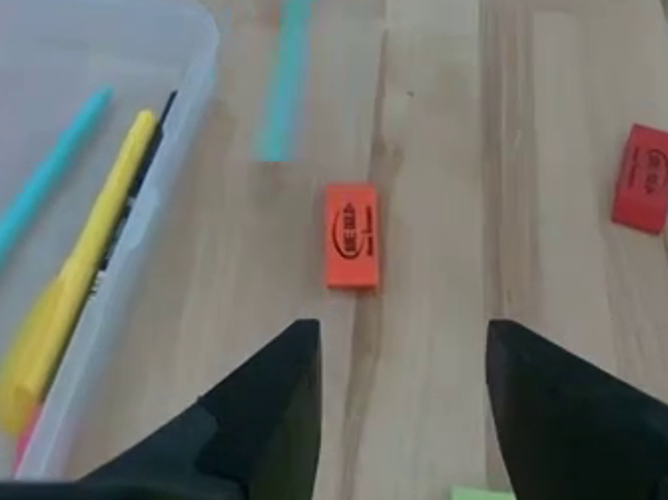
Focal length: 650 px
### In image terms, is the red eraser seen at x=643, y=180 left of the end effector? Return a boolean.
False

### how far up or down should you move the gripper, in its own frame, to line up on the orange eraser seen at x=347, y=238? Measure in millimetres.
27 millimetres down

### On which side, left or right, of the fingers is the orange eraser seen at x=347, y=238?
Left

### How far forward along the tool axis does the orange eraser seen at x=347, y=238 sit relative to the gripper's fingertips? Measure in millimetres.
132 millimetres

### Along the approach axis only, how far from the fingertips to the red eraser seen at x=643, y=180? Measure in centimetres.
15.5 centimetres

